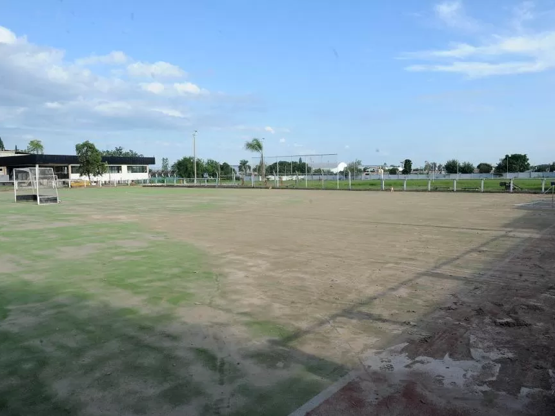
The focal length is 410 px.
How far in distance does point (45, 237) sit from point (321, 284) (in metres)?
8.74

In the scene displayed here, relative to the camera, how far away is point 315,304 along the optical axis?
18.0 ft

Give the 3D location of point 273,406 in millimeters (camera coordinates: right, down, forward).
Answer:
(-31, 1489, 3096)

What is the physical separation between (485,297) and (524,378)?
7.71 feet

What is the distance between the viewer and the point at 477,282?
6397 millimetres

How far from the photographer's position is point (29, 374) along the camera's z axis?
363cm

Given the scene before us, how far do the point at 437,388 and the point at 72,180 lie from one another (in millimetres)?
62634

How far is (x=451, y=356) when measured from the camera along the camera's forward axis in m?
3.88

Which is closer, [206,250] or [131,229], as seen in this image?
[206,250]

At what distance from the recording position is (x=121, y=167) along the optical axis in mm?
77674

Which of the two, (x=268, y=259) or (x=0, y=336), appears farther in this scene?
(x=268, y=259)

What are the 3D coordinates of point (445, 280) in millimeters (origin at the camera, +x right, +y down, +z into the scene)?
(2691, 1157, 6592)

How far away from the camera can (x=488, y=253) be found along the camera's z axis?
28.2ft

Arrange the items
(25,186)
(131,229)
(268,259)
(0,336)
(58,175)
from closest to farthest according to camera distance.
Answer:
(0,336) → (268,259) → (131,229) → (25,186) → (58,175)

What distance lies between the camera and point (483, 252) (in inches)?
344

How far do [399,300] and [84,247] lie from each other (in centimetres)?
761

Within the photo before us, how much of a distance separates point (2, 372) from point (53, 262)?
5031 millimetres

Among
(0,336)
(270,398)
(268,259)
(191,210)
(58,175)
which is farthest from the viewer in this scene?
(58,175)

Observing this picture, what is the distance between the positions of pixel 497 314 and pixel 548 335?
2.21 feet

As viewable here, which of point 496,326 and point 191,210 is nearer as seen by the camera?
point 496,326

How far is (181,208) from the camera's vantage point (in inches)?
802

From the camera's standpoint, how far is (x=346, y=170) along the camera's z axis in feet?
186

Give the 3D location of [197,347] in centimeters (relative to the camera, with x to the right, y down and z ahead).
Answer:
(-81, 141, 418)
